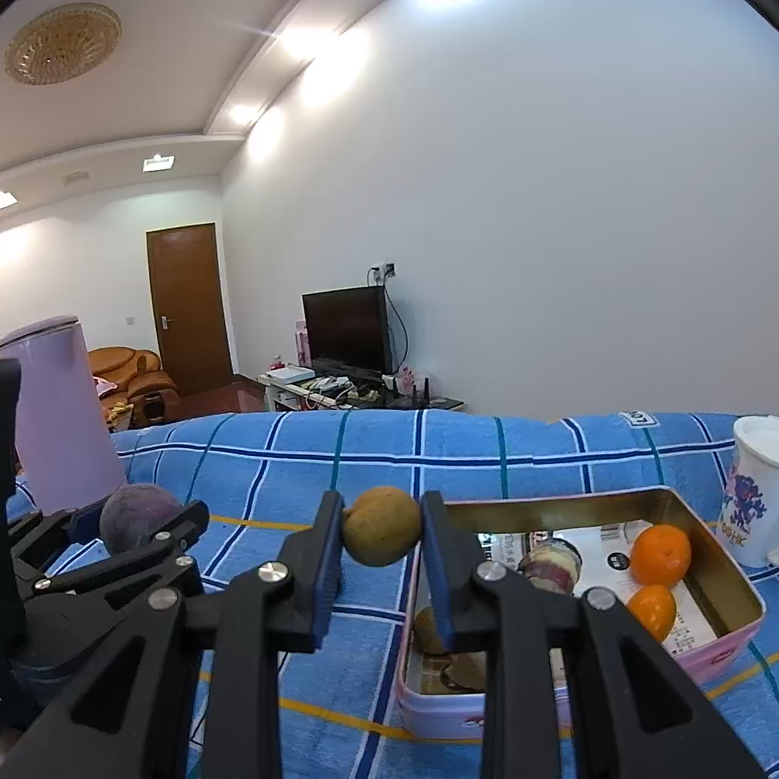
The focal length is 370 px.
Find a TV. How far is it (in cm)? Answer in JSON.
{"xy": [347, 328], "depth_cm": 198.6}
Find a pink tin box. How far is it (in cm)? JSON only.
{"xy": [424, 718], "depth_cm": 11.4}
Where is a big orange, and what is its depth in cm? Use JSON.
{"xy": [660, 555], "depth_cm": 17.1}
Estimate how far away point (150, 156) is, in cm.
259.2
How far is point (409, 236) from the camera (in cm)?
162.3
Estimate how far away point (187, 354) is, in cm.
400.0
